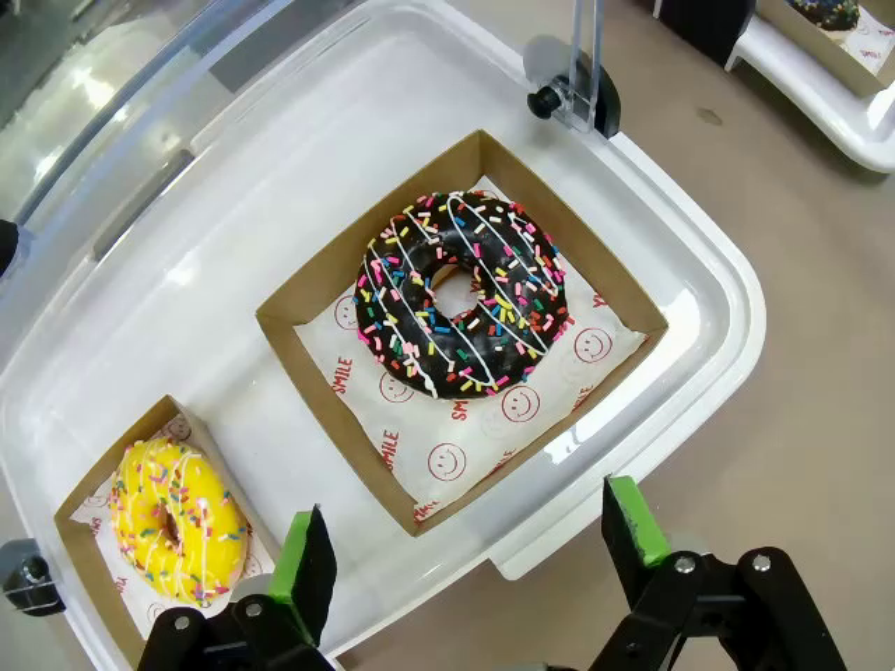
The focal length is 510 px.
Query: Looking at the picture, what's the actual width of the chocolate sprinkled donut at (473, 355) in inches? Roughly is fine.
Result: around 4 inches
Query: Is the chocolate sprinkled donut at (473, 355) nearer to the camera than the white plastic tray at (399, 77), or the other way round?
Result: the chocolate sprinkled donut
